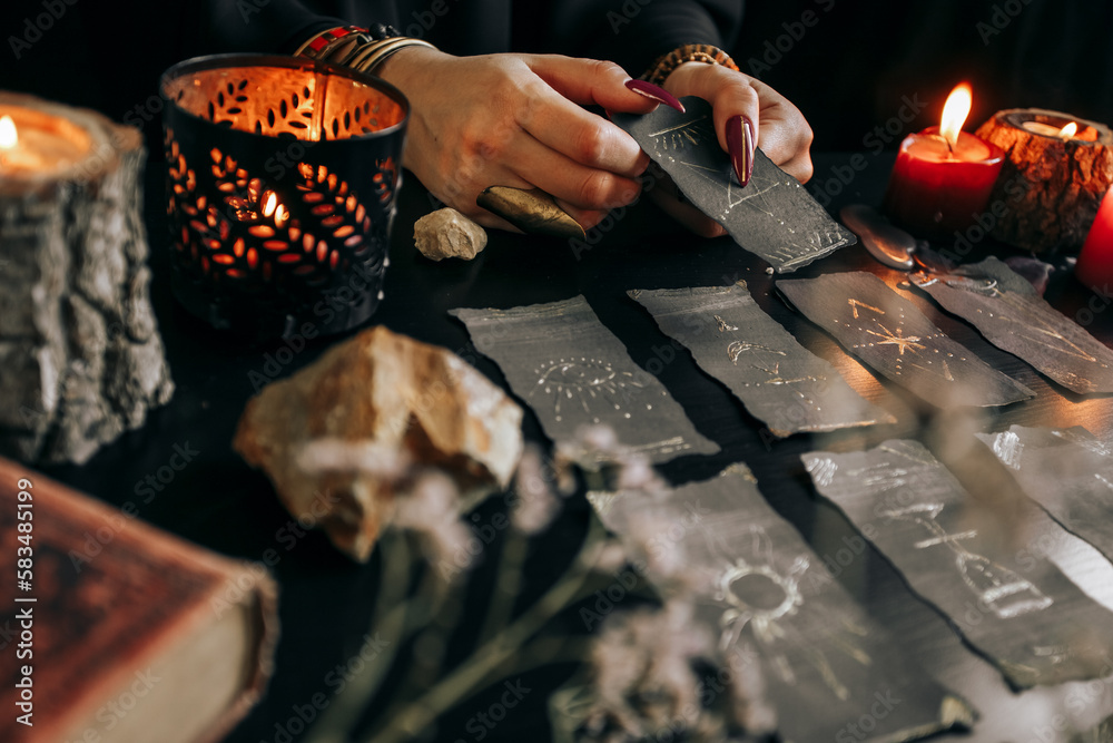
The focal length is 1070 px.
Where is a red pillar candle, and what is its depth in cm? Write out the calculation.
Position in the image: (943, 174)
Endpoints: (917, 234), (968, 86)
Size in pixels = √((968 - 917)² + (234 - 86)²) = 157 px
Physical size ≈ 7.7 cm
Depth = focal length × physical size / size in pixels = 1070 × 7.7 / 157 = 52.5 cm
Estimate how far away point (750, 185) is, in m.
0.470
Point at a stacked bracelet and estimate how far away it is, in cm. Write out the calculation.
Position in the image: (357, 46)
Endpoints: (294, 52), (435, 47)
Size in pixels = √((435 - 294)² + (52 - 47)²) = 141 px
Physical size ≈ 6.5 cm
Depth = focal length × physical size / size in pixels = 1070 × 6.5 / 141 = 49.3 cm
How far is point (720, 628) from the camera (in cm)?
29.9
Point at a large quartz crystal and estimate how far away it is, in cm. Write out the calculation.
Position in the image: (381, 426)
Endpoints: (236, 450), (521, 410)
Size in pixels = √((521 - 236)² + (450 - 410)²) = 288 px
Physical size ≈ 8.2 cm
Depth = focal length × physical size / size in pixels = 1070 × 8.2 / 288 = 30.5 cm
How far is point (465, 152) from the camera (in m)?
0.460
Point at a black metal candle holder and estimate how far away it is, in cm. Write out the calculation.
Position in the image: (281, 191)
Endpoints: (272, 57), (287, 333)
Size in pixels = √((287 - 272)² + (333 - 57)²) = 276 px
Physical size ≈ 9.2 cm
Depth = focal length × physical size / size in pixels = 1070 × 9.2 / 276 = 35.7 cm
